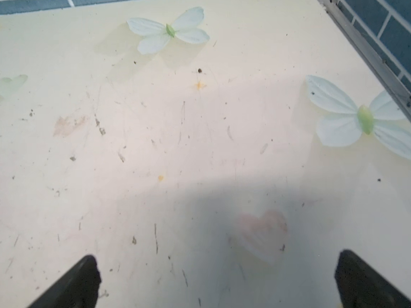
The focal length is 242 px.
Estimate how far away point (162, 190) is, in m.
0.188
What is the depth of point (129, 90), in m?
0.252
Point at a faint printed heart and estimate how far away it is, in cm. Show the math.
Position in the image: (263, 237)
Endpoints: (249, 252), (272, 209)
Apparent span = √((272 − 249)² + (252 − 209)²) = 49 px
Real span ≈ 3.2 cm
Depth = focal length × real span ÷ apparent span = 242 × 3.2 ÷ 49 = 15.8 cm
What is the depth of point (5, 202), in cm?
18.7
